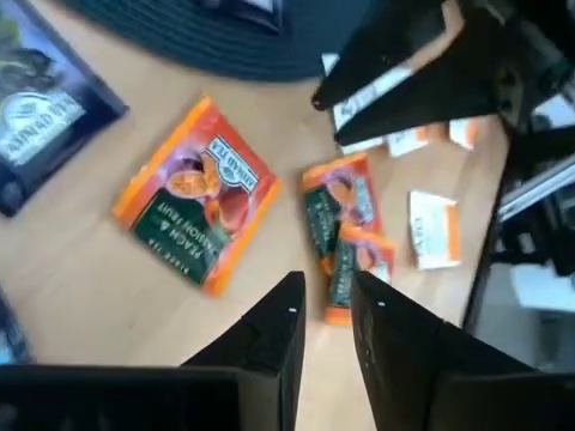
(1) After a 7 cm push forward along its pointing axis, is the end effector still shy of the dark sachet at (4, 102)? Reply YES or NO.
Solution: NO.
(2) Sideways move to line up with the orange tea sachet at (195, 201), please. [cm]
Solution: Left by 5.0 cm.
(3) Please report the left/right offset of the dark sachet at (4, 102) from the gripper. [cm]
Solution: Left by 10.4 cm.
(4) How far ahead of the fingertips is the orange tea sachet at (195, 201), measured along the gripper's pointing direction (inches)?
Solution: Approximately 3.0 in.
